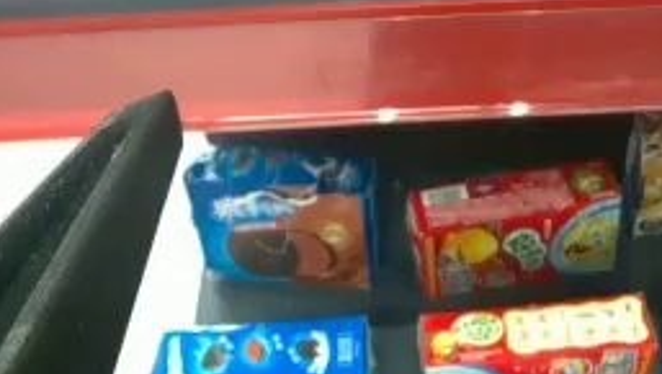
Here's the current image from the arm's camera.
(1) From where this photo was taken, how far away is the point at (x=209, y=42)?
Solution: Around 27.0 centimetres.
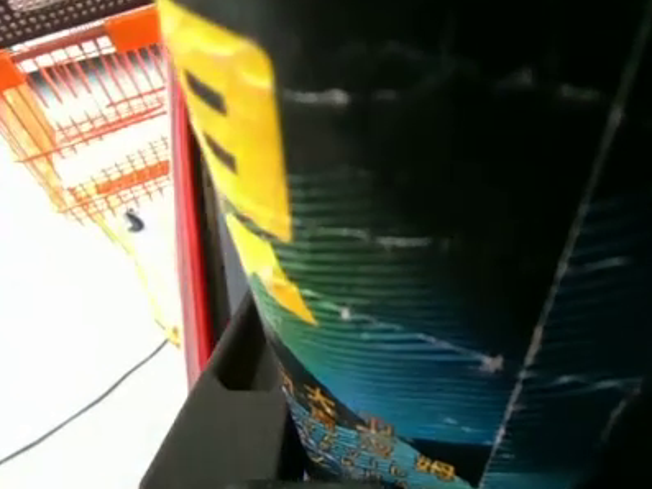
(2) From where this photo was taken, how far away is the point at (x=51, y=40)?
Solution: Around 67.4 centimetres.
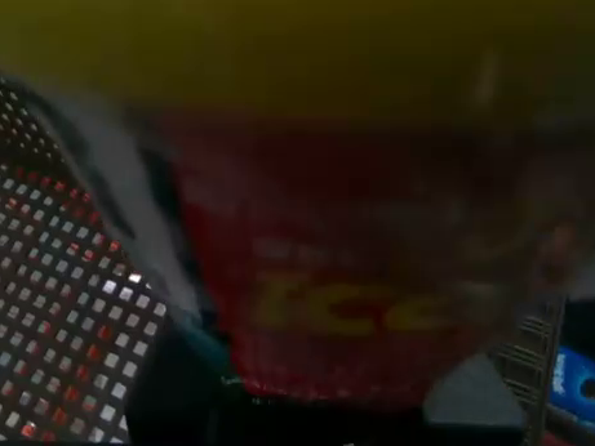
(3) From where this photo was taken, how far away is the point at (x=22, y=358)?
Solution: Around 21.5 centimetres.
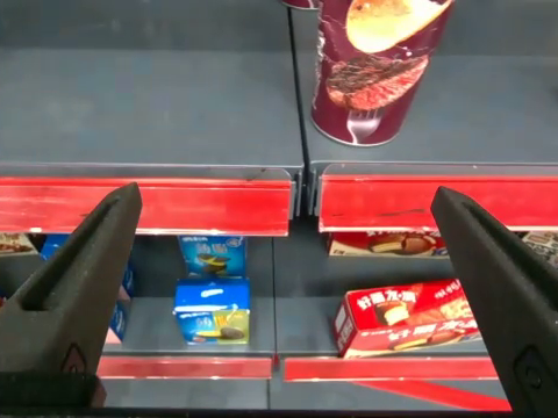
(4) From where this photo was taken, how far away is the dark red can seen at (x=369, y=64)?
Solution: Around 20.9 centimetres.
